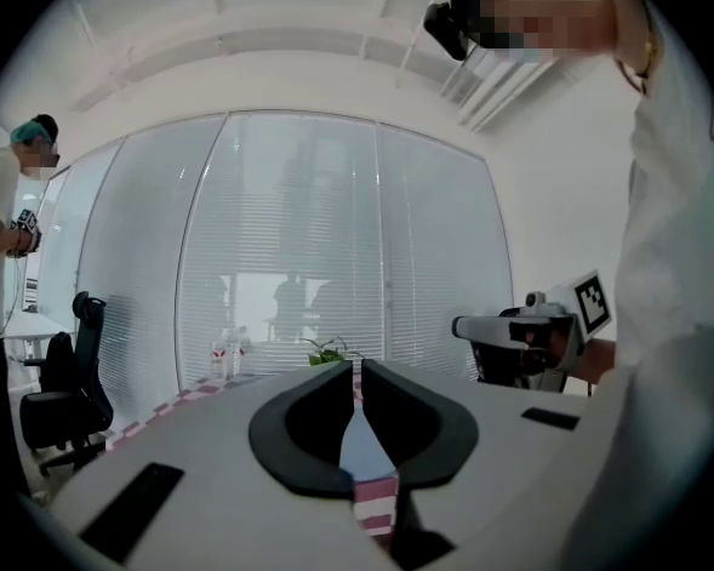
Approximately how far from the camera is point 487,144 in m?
1.320

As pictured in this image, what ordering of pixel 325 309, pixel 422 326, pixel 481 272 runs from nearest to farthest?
1. pixel 325 309
2. pixel 422 326
3. pixel 481 272

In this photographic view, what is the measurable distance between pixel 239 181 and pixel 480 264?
1598 millimetres

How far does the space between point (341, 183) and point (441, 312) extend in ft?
3.105

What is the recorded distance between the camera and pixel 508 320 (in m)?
0.149

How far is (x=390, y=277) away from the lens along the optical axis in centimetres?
95.8

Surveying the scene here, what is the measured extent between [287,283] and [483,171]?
1804mm

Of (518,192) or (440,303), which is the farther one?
(518,192)

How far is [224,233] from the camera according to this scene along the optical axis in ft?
2.563

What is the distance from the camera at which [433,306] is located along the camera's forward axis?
1.002 m

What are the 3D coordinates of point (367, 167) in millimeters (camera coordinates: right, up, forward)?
(68, 723, 992)

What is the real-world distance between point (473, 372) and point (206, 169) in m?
2.091

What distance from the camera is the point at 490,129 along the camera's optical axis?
52.59 inches

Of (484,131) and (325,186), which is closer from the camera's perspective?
(325,186)

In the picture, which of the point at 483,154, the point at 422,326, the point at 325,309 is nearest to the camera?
the point at 325,309

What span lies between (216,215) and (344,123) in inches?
40.45

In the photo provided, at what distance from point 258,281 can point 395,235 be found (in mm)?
759

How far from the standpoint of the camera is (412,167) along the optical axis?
1.070m

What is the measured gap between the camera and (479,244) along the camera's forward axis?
44.55 inches

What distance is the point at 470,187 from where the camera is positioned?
1180 mm

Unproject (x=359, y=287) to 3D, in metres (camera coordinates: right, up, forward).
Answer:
(0.012, -0.012, 0.922)

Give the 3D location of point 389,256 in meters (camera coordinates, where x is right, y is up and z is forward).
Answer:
(0.177, 0.158, 0.968)

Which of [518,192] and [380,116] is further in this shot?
[518,192]
